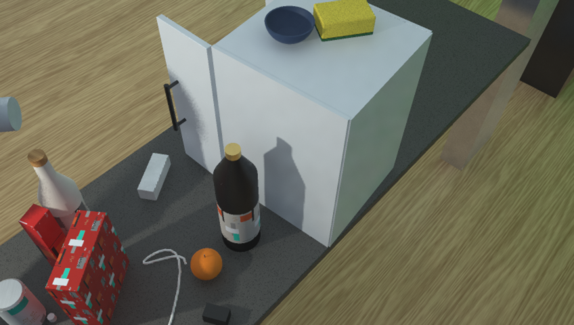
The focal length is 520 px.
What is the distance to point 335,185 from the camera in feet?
3.25

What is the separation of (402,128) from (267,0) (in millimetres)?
458

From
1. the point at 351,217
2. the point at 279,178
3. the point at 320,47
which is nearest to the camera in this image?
the point at 320,47

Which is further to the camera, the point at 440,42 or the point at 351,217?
the point at 440,42

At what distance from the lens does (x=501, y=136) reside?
8.150 ft

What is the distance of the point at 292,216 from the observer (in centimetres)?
118.6

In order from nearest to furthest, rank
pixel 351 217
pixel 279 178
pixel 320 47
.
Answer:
1. pixel 320 47
2. pixel 279 178
3. pixel 351 217

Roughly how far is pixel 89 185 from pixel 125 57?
5.551 ft

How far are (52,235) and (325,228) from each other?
0.56 meters

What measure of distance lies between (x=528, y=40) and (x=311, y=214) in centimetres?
102.2

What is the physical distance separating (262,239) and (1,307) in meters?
0.53

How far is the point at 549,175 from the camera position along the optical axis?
7.689ft

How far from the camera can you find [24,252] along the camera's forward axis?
1.15m

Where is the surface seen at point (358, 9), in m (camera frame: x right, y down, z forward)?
(0.134, -0.287, 0.964)

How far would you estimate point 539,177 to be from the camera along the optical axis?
233.6 centimetres

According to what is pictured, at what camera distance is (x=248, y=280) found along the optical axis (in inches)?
44.14

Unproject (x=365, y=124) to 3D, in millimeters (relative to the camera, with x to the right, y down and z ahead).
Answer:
(141, -69, 924)

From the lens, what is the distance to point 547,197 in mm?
2267

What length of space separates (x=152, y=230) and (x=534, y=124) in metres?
2.06

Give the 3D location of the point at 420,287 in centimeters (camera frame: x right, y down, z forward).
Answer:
(51.7, 48.3, 199.3)

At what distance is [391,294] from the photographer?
6.470 feet

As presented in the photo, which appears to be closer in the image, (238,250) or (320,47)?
(320,47)

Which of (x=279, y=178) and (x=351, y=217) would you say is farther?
(x=351, y=217)
